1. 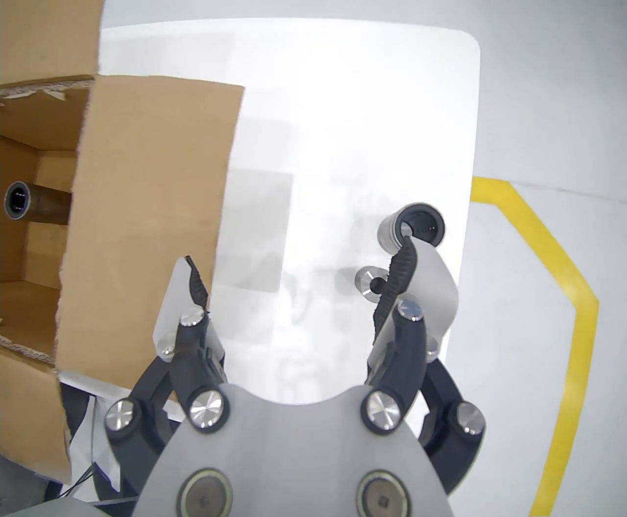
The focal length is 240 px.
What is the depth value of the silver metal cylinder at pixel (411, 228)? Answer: around 28.9 cm
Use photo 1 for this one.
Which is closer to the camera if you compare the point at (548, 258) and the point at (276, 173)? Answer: the point at (276, 173)
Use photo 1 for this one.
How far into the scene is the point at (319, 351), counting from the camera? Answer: around 30.1 cm
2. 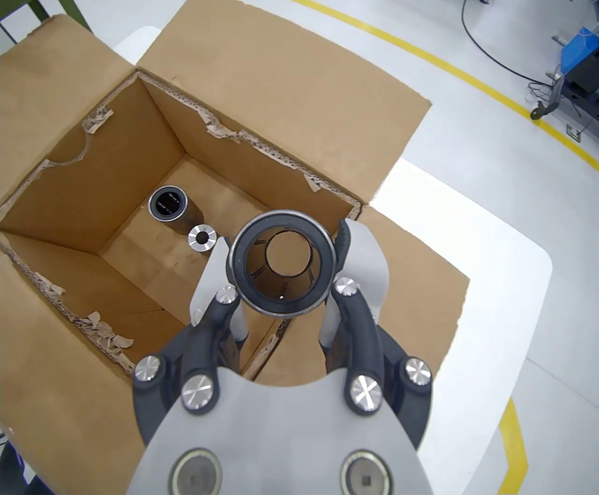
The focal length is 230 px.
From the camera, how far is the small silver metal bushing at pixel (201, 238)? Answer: around 30.6 cm
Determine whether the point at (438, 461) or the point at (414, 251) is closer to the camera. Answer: the point at (414, 251)
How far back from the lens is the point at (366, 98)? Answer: around 21.3 cm
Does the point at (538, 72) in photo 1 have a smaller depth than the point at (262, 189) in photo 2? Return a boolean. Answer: false
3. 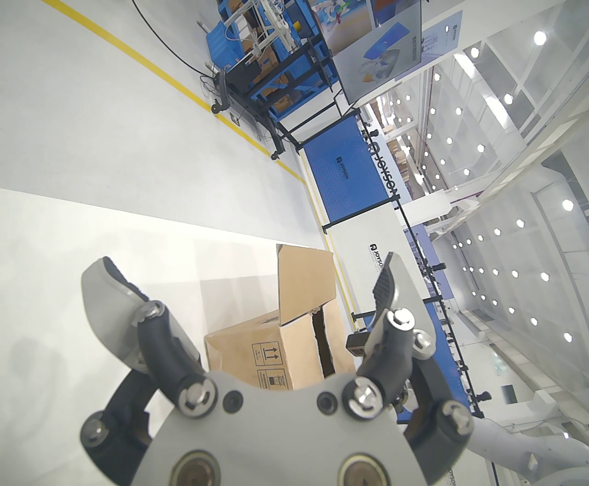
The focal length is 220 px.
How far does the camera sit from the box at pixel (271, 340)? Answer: around 31.4 cm
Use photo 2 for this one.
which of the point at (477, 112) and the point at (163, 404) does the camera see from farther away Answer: the point at (477, 112)
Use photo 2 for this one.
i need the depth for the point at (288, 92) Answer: around 21.8 cm
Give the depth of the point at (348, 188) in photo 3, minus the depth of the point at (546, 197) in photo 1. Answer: 241.3 cm
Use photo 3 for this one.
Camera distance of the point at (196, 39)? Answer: around 210.3 cm
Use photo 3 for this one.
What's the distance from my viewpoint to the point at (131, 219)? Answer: around 34.3 cm
